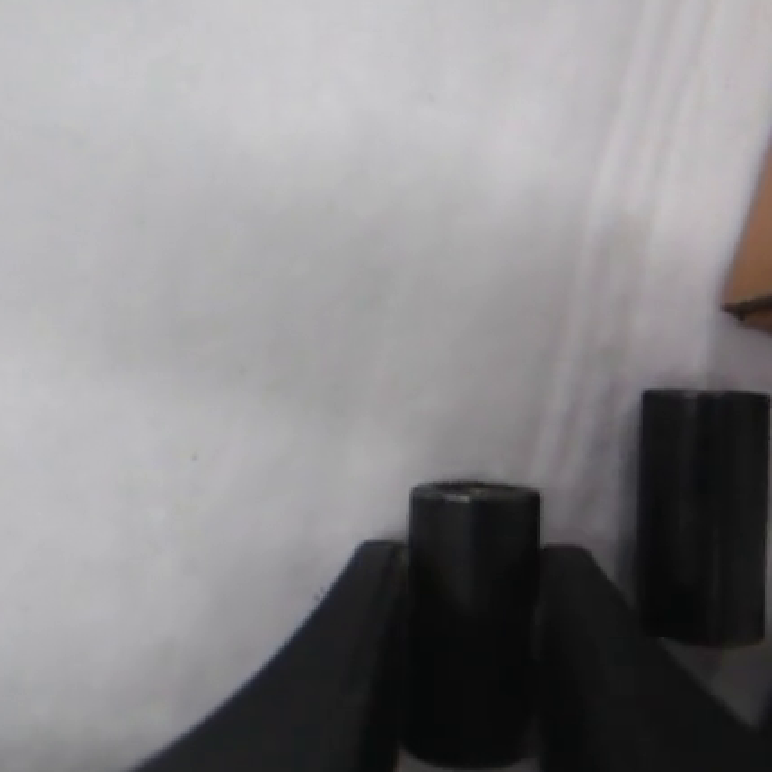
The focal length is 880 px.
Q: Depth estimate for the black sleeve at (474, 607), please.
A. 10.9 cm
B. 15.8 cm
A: A
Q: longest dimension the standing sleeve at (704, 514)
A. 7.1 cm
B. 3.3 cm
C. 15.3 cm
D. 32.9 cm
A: B
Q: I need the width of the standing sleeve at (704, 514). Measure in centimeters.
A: 1.7 cm
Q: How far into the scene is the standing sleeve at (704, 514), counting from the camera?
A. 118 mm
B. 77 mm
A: A
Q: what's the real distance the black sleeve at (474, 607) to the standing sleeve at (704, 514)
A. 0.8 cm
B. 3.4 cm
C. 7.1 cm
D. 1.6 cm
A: B
